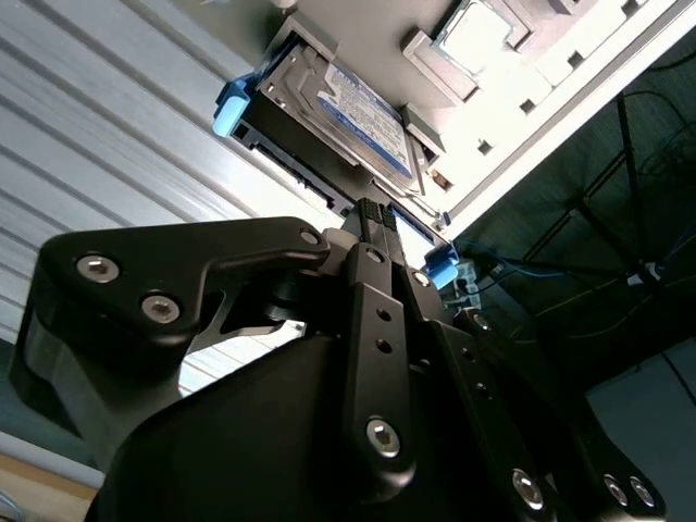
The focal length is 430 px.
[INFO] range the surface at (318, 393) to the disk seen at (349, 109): 17 centimeters
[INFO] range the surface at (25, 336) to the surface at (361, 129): 16 centimeters
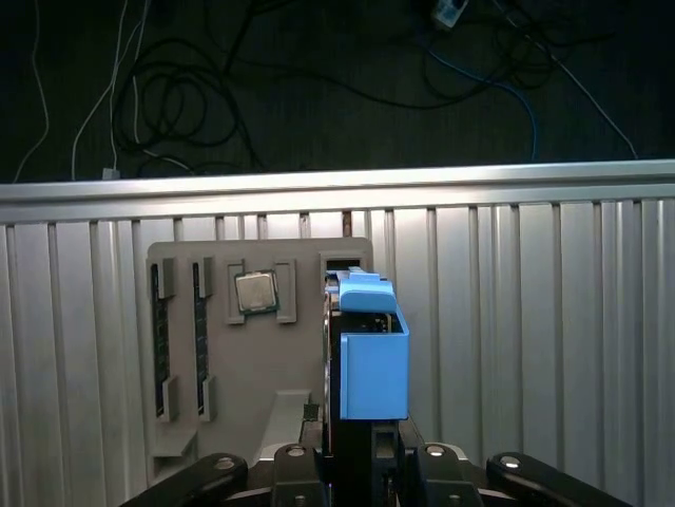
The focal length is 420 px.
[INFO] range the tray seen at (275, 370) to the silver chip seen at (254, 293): 8 centimeters
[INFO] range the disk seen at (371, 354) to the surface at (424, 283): 29 centimeters
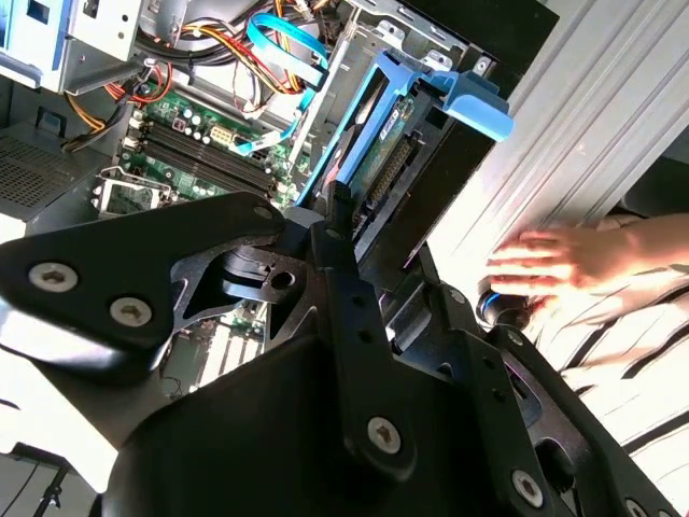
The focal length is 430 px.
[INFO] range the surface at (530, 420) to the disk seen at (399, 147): 9 centimeters
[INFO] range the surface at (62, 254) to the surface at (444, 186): 10 centimeters
